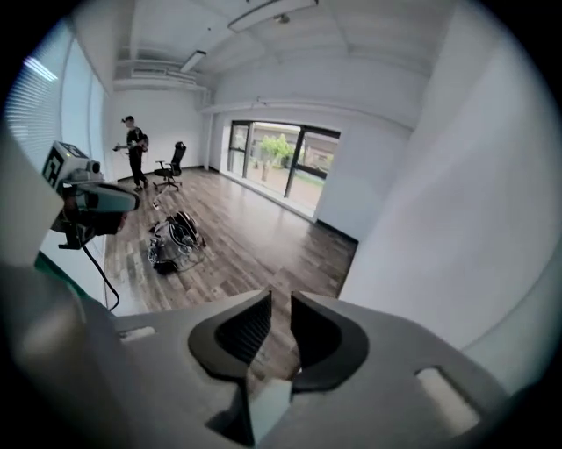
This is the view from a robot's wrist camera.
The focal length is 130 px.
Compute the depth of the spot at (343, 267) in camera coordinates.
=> 1.8 m.
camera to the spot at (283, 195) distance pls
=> 3.3 m.
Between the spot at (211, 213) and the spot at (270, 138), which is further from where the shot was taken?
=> The spot at (270, 138).
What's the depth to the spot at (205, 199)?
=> 2.5 m.
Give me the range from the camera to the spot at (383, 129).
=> 1.5 m.
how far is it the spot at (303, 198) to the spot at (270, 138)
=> 1.8 m.
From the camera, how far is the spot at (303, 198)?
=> 3.0 m.
